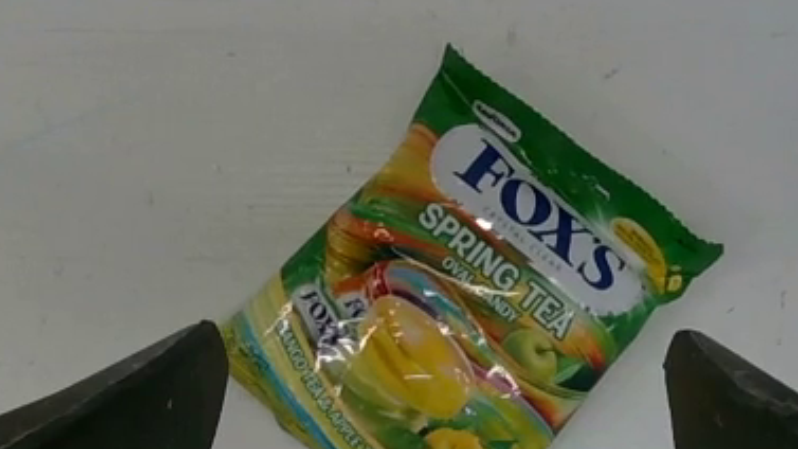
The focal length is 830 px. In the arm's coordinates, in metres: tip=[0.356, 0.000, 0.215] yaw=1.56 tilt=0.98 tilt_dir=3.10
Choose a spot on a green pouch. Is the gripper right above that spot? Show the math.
Green pouch: at (468, 295)
Spot straight below the gripper: (443, 338)
Offset right in the image: about 0.010 m
Offset up in the image: about 0.016 m
Image right, in the arm's axes = (cos(yaw), sin(yaw)) = (cos(1.56), sin(1.56)) = (0.011, 1.000)
Image up, in the arm's axes = (-sin(yaw), cos(yaw)) = (-1.000, 0.011)
Move = offset right * image right + offset up * image up = 0.010 * (0.011, 1.000) + 0.016 * (-1.000, 0.011) = (-0.016, 0.010) m
Goal = tip + move = (0.356, 0.000) + (-0.016, 0.010) = (0.340, 0.010) m
Length of the move = sqrt((-0.016)^2 + 0.010^2) = 0.019 m
Lined up (within 0.02 m)? 0.019 < 0.02, so yes
